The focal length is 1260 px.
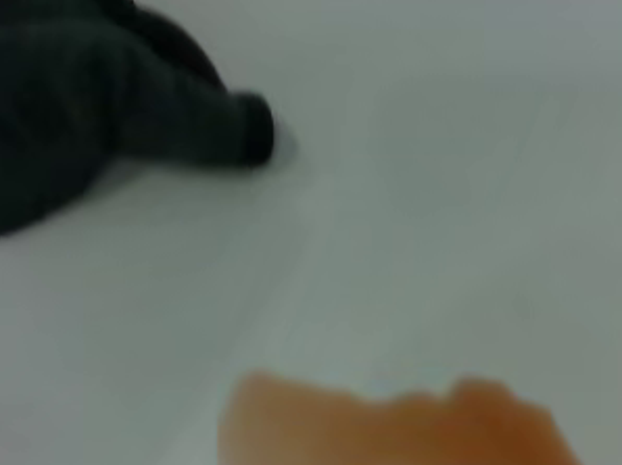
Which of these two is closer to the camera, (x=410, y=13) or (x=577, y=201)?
(x=577, y=201)

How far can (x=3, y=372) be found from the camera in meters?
0.326

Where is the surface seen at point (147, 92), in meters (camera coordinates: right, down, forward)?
(-0.041, -0.035, 0.326)

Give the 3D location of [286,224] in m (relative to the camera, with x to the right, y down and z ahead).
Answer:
(-0.006, -0.002, 0.334)

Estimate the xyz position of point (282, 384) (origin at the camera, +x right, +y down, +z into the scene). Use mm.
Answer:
(-7, 37, 308)

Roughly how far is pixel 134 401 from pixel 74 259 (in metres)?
0.048

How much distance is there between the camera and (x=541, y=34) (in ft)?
1.157

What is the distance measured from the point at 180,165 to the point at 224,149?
0.021 metres

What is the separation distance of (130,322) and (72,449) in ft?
0.120

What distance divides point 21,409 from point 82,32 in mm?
97

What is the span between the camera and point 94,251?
0.340 m

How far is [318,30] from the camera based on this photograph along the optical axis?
0.368 metres

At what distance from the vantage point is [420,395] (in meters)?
0.300

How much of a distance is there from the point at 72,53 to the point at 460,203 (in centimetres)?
10.5

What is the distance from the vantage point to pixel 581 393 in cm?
29.3

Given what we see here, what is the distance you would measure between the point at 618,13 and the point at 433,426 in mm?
132

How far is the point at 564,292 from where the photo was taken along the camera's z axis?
0.308m

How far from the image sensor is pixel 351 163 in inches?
13.42

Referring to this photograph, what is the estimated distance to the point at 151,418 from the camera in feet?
1.017

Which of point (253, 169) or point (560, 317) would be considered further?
point (253, 169)
